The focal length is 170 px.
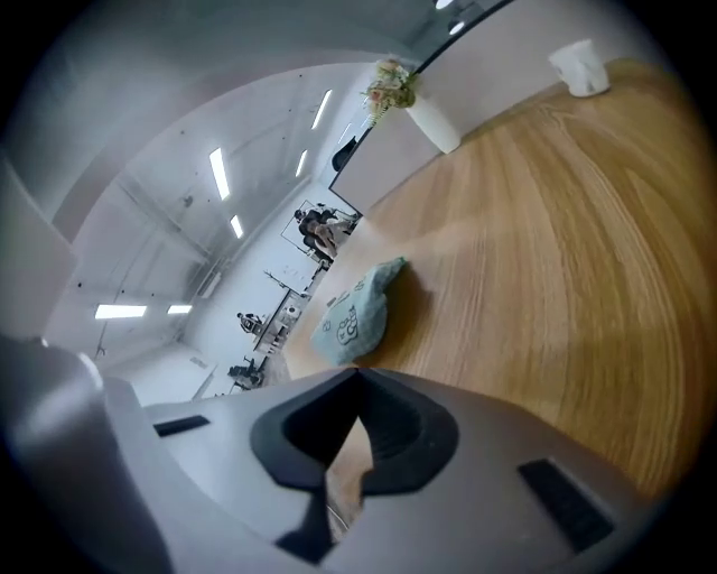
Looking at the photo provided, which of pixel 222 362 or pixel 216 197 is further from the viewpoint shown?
pixel 222 362

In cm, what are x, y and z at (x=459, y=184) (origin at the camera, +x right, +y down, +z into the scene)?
(18.7, -18.1, 25.5)

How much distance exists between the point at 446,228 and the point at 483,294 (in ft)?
0.435

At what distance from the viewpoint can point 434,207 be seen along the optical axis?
287mm

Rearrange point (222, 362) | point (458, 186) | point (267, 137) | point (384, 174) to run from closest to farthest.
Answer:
point (458, 186)
point (384, 174)
point (267, 137)
point (222, 362)

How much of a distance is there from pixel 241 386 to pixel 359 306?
17.913 ft

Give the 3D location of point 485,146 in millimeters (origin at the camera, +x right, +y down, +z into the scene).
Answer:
(273, -293, 247)

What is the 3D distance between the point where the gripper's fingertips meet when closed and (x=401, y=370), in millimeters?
76

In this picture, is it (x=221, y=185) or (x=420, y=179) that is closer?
(x=420, y=179)

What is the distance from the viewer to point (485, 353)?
10.1 cm

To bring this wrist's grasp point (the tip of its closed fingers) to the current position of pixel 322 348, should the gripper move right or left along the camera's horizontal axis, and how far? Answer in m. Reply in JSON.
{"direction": "left", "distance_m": 0.044}

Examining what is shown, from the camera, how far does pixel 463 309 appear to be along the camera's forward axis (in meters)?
0.138

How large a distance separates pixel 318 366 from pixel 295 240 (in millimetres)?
4572

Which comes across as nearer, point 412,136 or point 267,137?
point 412,136

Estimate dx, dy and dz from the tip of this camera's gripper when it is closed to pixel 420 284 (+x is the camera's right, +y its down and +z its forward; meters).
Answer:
(0.086, -0.052, 0.099)

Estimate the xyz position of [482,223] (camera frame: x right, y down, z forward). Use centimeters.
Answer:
(14.9, -7.2, 16.8)

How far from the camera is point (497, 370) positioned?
87 millimetres

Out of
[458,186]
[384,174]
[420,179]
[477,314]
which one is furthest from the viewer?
[384,174]

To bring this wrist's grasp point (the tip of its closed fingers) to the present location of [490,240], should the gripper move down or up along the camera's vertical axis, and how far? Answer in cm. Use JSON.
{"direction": "up", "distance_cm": 9.9}

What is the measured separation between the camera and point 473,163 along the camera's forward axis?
0.255 metres

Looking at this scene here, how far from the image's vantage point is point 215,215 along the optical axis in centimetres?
344.7

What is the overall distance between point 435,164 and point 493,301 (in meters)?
0.517

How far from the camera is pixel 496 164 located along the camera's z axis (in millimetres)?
192

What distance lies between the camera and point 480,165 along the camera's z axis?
230mm

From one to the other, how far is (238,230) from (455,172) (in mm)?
5256

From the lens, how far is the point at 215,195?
300.6 centimetres

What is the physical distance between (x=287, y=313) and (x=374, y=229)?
4622 mm
